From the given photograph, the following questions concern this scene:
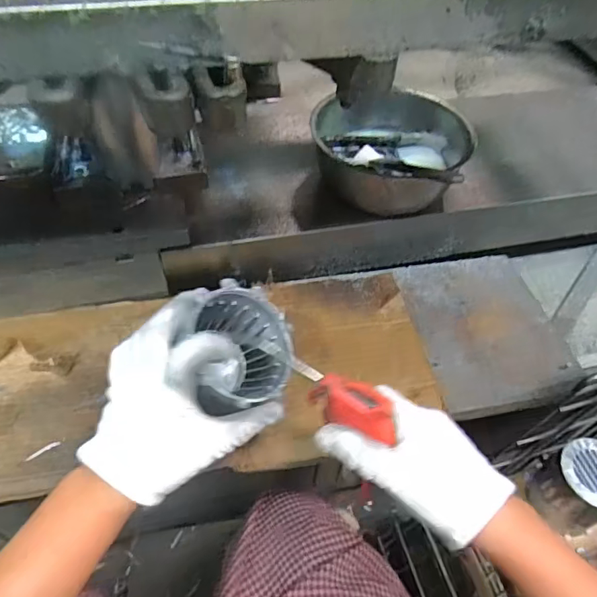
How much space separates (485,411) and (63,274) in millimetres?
459

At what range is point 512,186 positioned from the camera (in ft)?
2.108

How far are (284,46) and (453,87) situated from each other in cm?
82.3

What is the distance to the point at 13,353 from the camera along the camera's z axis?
505 millimetres

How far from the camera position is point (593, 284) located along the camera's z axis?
693 millimetres

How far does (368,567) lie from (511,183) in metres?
0.502

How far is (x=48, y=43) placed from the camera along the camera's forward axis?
0.938ft

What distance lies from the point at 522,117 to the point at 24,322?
2.386 feet

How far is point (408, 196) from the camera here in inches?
21.66

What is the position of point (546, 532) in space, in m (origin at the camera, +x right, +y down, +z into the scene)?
(0.160, 0.151, 0.316)

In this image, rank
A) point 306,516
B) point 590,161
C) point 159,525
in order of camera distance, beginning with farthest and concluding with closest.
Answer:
point 159,525 → point 590,161 → point 306,516

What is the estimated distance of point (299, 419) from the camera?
1.487ft

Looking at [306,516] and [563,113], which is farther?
[563,113]

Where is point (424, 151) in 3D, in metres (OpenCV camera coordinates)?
(0.161, -0.188, 0.627)

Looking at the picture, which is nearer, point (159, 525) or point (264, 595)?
point (264, 595)

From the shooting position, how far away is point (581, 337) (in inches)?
24.71

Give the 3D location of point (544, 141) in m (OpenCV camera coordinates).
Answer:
(0.359, -0.229, 0.714)

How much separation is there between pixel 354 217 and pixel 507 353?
23.6 cm

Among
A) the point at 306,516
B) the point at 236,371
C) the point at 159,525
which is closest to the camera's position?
the point at 236,371

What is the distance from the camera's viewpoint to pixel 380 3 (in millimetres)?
316

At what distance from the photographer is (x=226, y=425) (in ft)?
1.213

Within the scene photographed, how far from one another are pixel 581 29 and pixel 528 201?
0.984ft

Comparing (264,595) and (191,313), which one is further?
(264,595)
